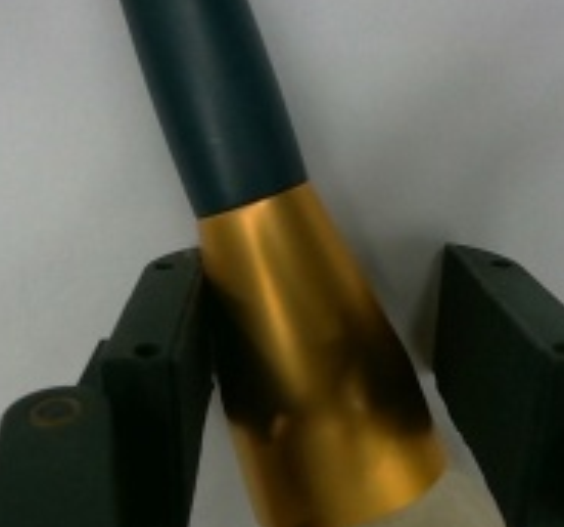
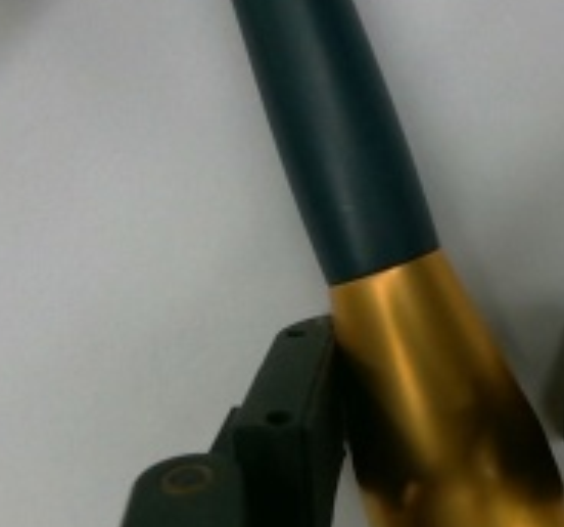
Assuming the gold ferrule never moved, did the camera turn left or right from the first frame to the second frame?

left

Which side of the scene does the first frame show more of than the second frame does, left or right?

right

